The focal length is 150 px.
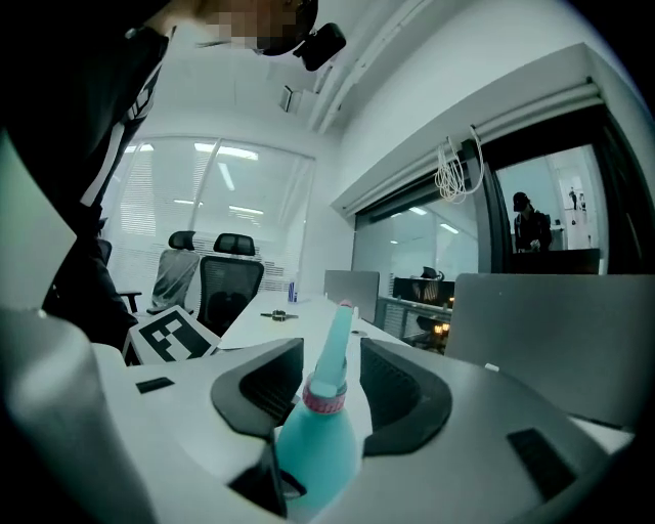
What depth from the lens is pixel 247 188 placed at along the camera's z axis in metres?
1.452

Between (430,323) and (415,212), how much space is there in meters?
1.034

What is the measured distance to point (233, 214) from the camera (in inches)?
55.65

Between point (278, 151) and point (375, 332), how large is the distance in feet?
6.576

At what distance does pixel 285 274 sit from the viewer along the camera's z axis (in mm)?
1599

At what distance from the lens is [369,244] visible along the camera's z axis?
1.798 meters

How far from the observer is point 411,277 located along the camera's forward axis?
1365 millimetres

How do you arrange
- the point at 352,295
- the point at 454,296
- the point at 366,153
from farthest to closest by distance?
the point at 366,153 > the point at 352,295 > the point at 454,296

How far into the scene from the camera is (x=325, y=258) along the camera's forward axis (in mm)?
1704

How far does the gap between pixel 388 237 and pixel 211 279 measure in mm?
1714

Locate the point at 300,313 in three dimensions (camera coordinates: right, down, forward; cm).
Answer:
(-15.1, 26.0, 78.4)

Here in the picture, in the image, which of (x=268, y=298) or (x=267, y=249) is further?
(x=267, y=249)

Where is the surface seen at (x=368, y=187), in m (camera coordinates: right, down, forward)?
(0.341, -0.656, 1.233)

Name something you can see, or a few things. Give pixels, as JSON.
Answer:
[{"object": "pink trigger", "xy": [345, 303]}]

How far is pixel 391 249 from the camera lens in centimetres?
155.9

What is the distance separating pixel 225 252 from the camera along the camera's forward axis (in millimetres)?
1159

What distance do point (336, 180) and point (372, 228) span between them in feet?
2.326

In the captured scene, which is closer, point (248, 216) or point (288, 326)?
point (288, 326)
